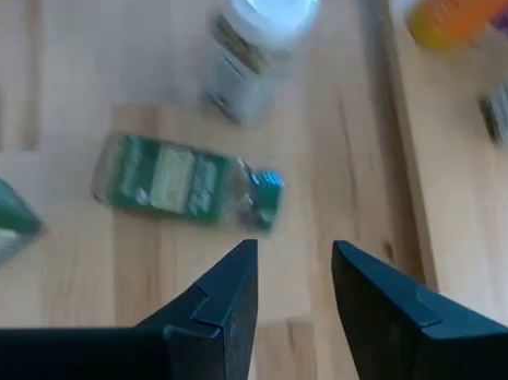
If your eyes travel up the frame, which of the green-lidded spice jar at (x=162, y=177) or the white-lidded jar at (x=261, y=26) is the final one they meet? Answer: the white-lidded jar
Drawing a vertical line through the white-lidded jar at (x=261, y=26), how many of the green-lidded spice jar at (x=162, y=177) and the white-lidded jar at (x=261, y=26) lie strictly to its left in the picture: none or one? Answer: one
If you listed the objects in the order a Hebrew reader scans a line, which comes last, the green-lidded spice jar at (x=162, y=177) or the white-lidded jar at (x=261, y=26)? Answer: the green-lidded spice jar
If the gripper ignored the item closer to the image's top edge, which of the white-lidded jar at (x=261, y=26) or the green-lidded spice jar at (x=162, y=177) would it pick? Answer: the green-lidded spice jar
